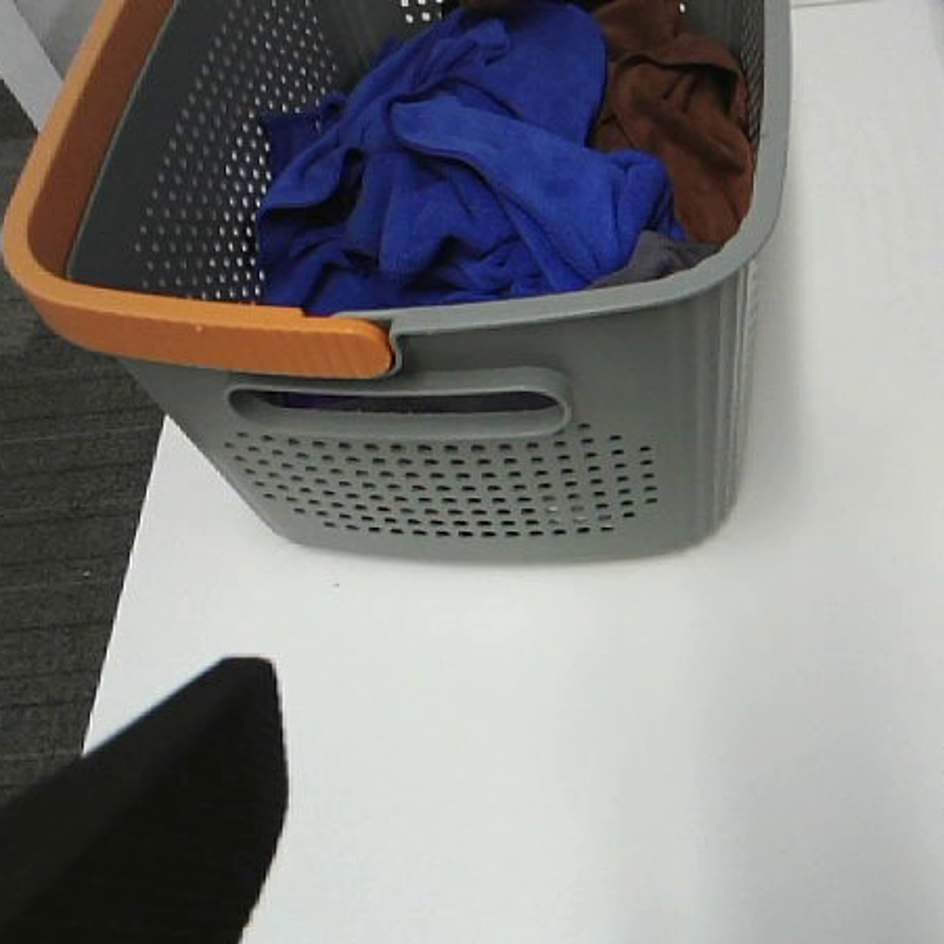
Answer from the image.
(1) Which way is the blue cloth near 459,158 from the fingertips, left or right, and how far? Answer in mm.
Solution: 69 mm to the left, more or less.
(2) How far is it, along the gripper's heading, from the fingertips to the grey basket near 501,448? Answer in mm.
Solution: That'd be 260 mm.
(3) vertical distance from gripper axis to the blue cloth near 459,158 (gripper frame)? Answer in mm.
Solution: Go 31 mm up.
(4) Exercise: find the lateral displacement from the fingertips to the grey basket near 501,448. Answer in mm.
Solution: Something like 41 mm to the left.
